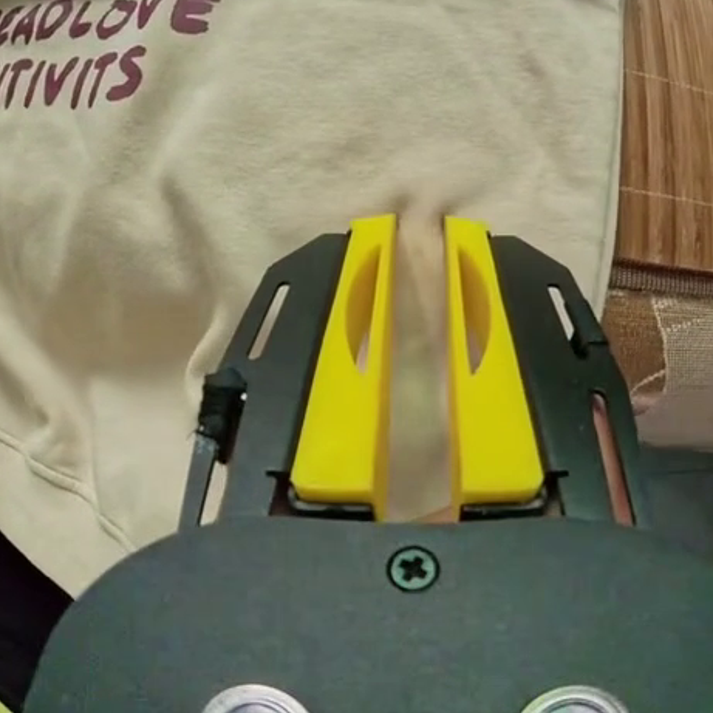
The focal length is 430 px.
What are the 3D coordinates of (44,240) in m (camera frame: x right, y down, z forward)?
(-0.204, -0.060, 0.237)

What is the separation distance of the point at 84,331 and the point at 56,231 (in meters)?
0.066

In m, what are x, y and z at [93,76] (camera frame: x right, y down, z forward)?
(-0.192, -0.176, 0.230)

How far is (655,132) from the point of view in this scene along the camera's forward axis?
18.8 cm

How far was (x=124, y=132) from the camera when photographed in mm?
230

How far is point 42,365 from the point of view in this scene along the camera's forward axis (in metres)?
0.240

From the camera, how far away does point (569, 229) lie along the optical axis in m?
0.191

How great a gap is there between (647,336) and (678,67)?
177 millimetres

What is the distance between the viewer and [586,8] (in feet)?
0.595

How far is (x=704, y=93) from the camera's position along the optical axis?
0.179 meters

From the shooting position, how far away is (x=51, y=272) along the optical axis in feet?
0.771

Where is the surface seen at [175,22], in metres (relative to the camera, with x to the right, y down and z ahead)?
(-0.131, -0.209, 0.219)

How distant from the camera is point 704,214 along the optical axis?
0.188m

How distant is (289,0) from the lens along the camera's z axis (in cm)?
20.6

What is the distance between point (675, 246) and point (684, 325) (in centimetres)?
4.6
